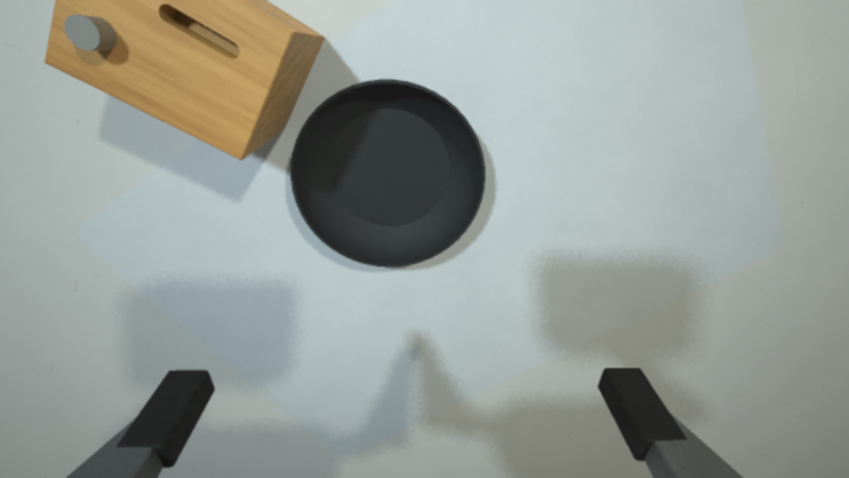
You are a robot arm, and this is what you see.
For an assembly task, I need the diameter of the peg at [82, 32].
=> Around 1.0cm.
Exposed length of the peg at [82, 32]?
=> Around 0.8cm.
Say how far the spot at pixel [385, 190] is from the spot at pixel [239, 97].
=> Around 9.7cm.
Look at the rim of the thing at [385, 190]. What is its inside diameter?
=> Around 9.6cm.
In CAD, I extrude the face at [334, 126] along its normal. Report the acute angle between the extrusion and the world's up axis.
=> Around 37 degrees.
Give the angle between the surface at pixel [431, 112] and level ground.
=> Around 42 degrees.
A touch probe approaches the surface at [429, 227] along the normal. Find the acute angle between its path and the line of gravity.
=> Around 41 degrees.
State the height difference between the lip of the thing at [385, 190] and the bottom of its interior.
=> Around 2.2cm.
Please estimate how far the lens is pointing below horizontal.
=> Around 63 degrees.
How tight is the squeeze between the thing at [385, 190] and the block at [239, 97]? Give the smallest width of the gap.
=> Around 1.0cm.
